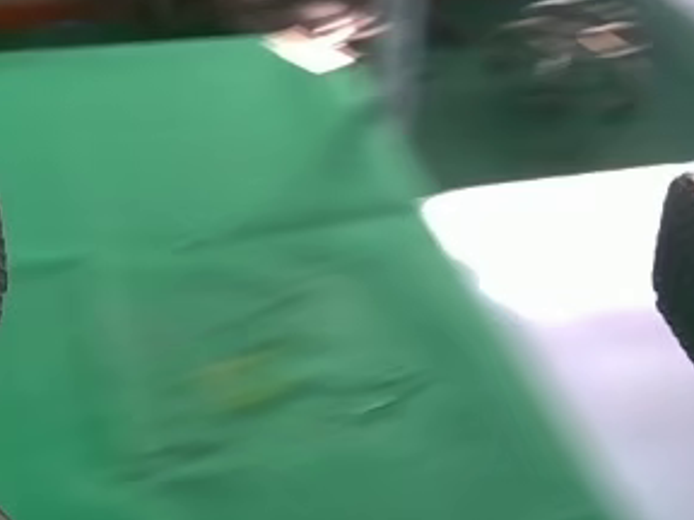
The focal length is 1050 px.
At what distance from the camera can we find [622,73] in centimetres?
290.9

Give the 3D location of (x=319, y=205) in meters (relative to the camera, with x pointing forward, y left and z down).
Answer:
(0.812, 0.023, -0.043)

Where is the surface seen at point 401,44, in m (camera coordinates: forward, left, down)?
(0.892, -0.045, -0.185)

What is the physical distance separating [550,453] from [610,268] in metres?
0.308

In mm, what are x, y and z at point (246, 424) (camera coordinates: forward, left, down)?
(642, 61, 98)

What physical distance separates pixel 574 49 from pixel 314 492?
246.0 cm

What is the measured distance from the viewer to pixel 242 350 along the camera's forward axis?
686 millimetres

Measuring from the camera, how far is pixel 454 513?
0.617 m

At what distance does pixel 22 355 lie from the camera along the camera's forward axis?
0.657 meters

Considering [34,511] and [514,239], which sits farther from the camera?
[514,239]

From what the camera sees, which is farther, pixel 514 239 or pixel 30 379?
pixel 514 239

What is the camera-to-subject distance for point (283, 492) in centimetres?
61.1

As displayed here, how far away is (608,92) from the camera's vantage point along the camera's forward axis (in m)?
2.823

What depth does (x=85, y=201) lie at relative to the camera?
2.550ft

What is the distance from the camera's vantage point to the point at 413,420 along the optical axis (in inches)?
26.21

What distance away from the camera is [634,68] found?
294.8 cm

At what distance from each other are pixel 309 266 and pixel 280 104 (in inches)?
8.24

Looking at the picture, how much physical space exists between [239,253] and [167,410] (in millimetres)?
153

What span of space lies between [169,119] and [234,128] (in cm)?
5.6

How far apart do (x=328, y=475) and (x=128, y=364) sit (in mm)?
145

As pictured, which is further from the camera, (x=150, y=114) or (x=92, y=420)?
(x=150, y=114)
